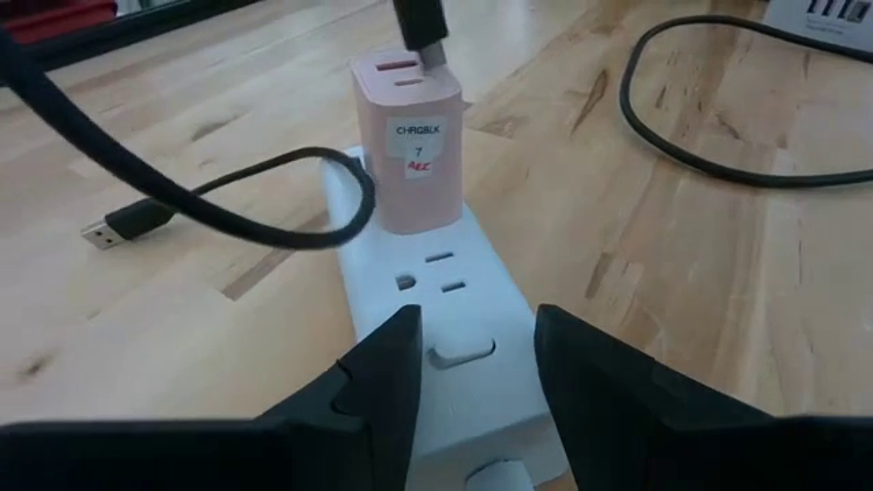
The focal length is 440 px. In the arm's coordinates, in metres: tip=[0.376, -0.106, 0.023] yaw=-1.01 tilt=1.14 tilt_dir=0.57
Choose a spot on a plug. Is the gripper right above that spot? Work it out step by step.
Plug: at (423, 25)
Spot straight below the gripper: (480, 334)
Offset right in the picture ≈ -0.013 m
Offset up in the picture ≈ 0.062 m
Picture right, in the arm's axes = (cos(yaw), sin(yaw)) = (cos(-1.01), sin(-1.01)) = (0.532, -0.847)
Picture up, in the arm's axes = (-sin(yaw), cos(yaw)) = (0.847, 0.532)
Move = offset right × picture right + offset up × picture up = -0.013 × (0.532, -0.847) + 0.062 × (0.847, 0.532) = (0.046, 0.044) m
New position = tip + move = (0.376, -0.106) + (0.046, 0.044) = (0.422, -0.062) m
Length of the move = √(0.046² + 0.044²) = 0.064 m
Lined up (within 0.02 m)? 0.064 ≥ 0.02, so no
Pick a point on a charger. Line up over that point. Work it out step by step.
Charger: at (409, 150)
Spot straight below the gripper: (480, 334)
Offset right in the picture ≈ -0.018 m
Offset up in the picture ≈ 0.043 m
Picture right, in the arm's axes = (cos(yaw), sin(yaw)) = (cos(-1.01), sin(-1.01)) = (0.532, -0.847)
Picture up, in the arm's axes = (-sin(yaw), cos(yaw)) = (0.847, 0.532)
Move = offset right × picture right + offset up × picture up = -0.018 × (0.532, -0.847) + 0.043 × (0.847, 0.532) = (0.027, 0.038) m
New position = tip + move = (0.376, -0.106) + (0.027, 0.038) = (0.403, -0.068) m
Length of the move = √(0.027² + 0.038²) = 0.047 m
Lined up before moving (within 0.02 m)? 0.047 ≥ 0.02, so no
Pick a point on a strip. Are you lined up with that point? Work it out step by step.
Strip: at (437, 293)
Spot straight below the gripper: (480, 334)
Offset right in the picture ≈ -0.011 m
Offset up in the picture ≈ 0.014 m
Picture right, in the arm's axes = (cos(yaw), sin(yaw)) = (cos(-1.01), sin(-1.01)) = (0.532, -0.847)
Picture up, in the arm's axes = (-sin(yaw), cos(yaw)) = (0.847, 0.532)
Move = offset right × picture right + offset up × picture up = -0.011 × (0.532, -0.847) + 0.014 × (0.847, 0.532) = (0.006, 0.017) m
New position = tip + move = (0.376, -0.106) + (0.006, 0.017) = (0.382, -0.089) m
Length of the move = √(0.006² + 0.017²) = 0.018 m
Lined up (within 0.02 m)? 0.018 < 0.02, so yes
